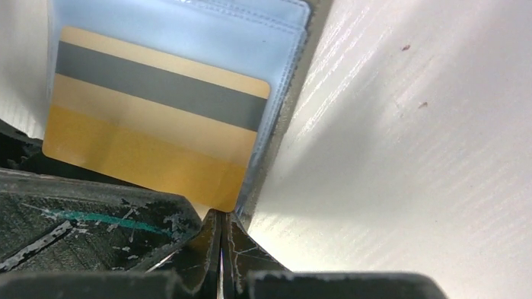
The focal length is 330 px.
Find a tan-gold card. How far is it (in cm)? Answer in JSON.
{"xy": [155, 114], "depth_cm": 13.0}
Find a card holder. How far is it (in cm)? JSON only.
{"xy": [234, 32], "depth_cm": 11.5}
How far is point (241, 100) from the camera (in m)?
0.124
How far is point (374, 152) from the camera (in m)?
0.123
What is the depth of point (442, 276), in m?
0.139
